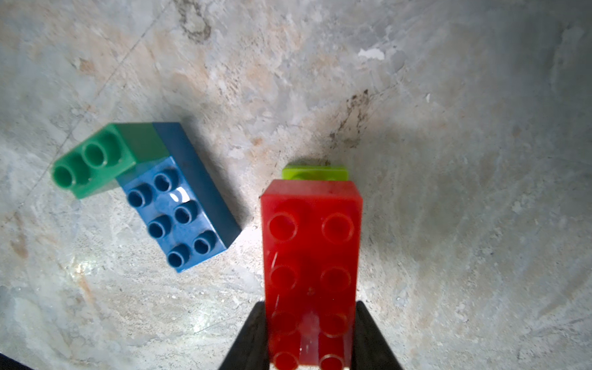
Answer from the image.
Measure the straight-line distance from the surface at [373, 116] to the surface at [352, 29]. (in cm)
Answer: The distance of the surface at [373, 116] from the surface at [352, 29] is about 3.7 cm.
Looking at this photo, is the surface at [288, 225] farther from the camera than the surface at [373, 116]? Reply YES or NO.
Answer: NO.
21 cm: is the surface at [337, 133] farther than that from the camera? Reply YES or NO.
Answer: NO.
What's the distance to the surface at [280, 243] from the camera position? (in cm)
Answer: From the viewpoint of this photo, the surface at [280, 243] is 7.8 cm away.
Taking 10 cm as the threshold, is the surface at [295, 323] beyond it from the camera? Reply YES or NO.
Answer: NO.
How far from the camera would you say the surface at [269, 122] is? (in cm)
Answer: Along the camera's viewing axis, the surface at [269, 122] is 11.1 cm out.
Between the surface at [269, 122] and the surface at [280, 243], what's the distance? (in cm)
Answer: The direct distance between the surface at [269, 122] and the surface at [280, 243] works out to 5.9 cm.
